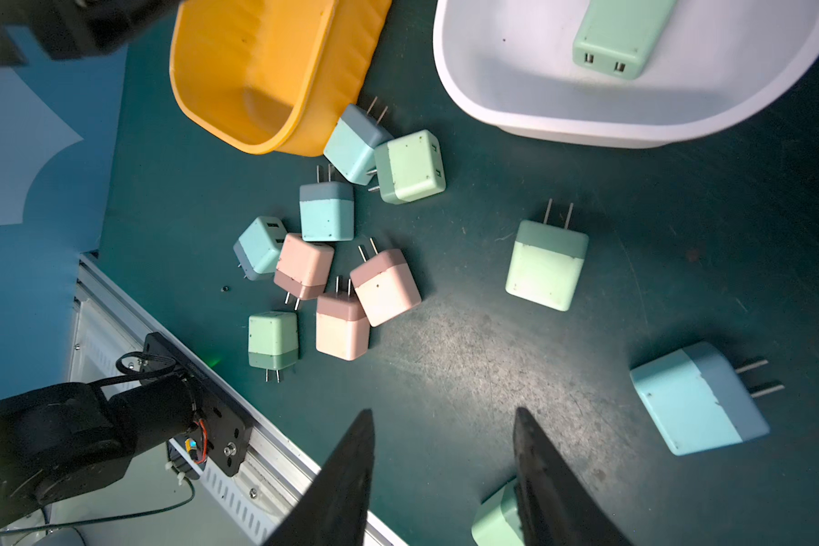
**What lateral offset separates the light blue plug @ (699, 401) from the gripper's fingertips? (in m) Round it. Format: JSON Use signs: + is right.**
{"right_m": 0.13}

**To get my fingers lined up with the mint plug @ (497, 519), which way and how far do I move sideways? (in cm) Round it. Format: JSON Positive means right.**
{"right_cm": 4}

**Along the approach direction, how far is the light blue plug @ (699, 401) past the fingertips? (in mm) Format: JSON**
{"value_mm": 51}

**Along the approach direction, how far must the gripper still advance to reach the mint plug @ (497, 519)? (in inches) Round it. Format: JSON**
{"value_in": 2}

